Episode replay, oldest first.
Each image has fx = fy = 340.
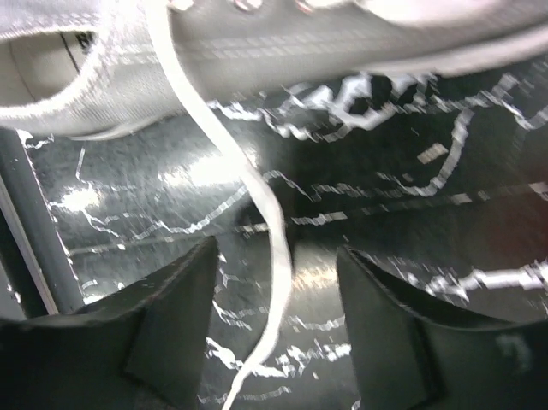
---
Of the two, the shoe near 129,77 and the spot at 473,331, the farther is the shoe near 129,77.
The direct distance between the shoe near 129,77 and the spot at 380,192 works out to 11.1 cm.
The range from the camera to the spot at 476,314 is 7.4 cm.
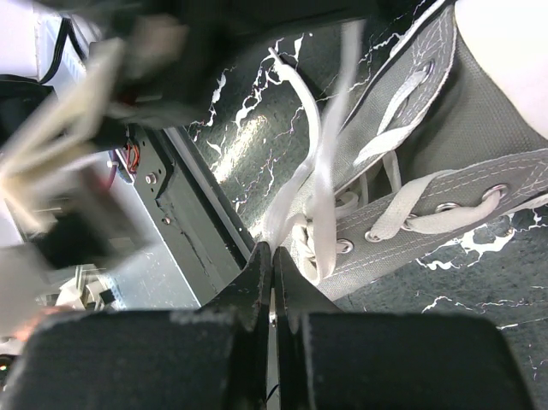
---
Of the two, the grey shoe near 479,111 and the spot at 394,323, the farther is the grey shoe near 479,111.
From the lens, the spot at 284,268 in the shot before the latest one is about 17.2 cm away.
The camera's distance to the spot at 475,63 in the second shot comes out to 11.4 cm.
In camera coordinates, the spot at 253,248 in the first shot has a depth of 17.1 cm.
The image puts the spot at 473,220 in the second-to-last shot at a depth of 15.1 cm.
